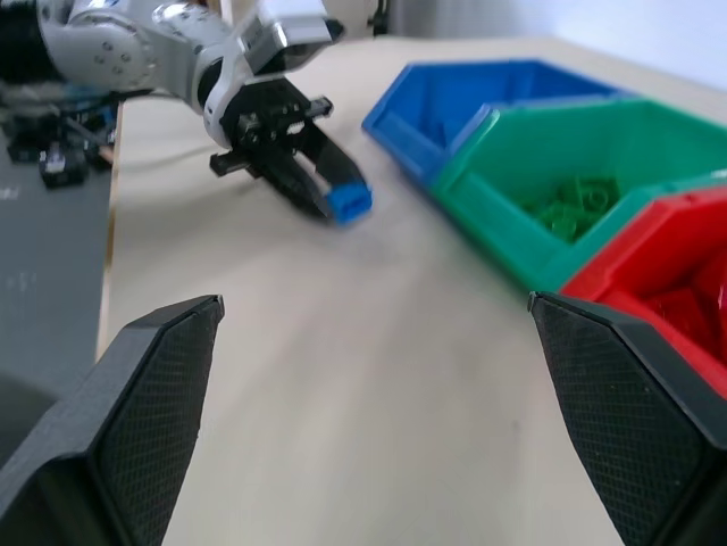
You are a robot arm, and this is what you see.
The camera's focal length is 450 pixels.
Q1. Is point <414, 361> less than 9.7 cm from the camera?
A1. nope

Q2. Give me the depth of point <718, 509>.
A2. approx. 5.5 cm

Q3. What is the distance between point <422, 182> and point <68, 83>, measured point to point?
A3. approx. 25.0 cm

